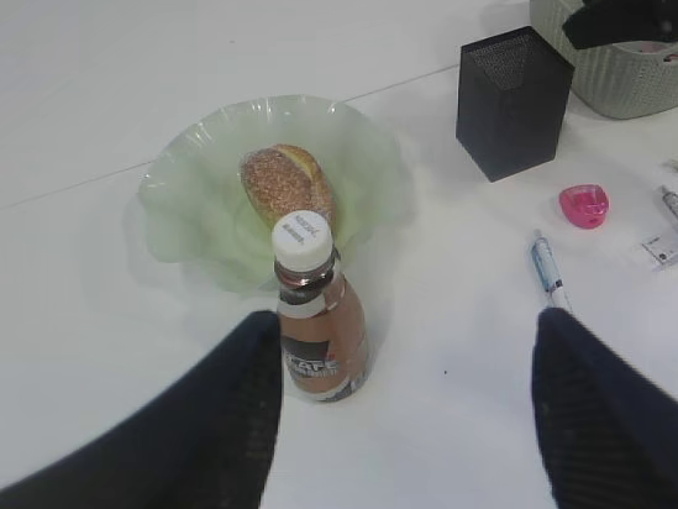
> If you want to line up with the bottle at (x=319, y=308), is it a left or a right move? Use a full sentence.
Relative to my fingers, the bottle at (x=319, y=308) is on my left.
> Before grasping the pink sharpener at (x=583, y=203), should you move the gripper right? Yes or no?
Yes
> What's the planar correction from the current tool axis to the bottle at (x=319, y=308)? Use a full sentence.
It's 0.049 m left and 0.119 m down in the gripper's frame.
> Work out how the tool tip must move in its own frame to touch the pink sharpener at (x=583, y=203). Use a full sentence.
The gripper should go 0.158 m right, 0.126 m down and 0.390 m forward.
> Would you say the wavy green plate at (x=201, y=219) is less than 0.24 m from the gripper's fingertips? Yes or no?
No
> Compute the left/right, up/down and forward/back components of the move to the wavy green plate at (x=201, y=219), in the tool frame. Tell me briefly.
You'd move 0.175 m left, 0.141 m down and 0.386 m forward.
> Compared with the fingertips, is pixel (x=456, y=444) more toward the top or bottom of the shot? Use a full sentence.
Pixel (x=456, y=444) is nearer the bottom of the shot than the fingertips.
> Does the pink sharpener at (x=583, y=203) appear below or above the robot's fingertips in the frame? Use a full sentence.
In the frame, the pink sharpener at (x=583, y=203) is above the robot's fingertips.
